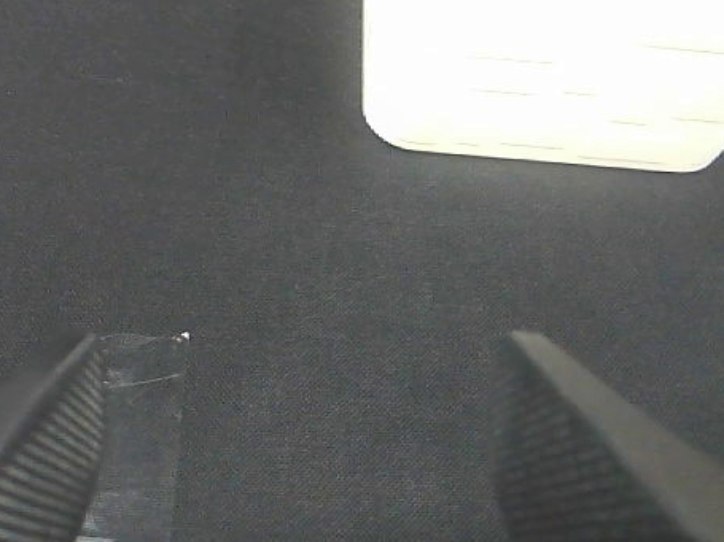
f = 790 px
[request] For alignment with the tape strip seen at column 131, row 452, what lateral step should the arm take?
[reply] 2.8 inches to the left
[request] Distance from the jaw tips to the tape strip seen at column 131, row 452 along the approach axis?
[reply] 7.7 inches
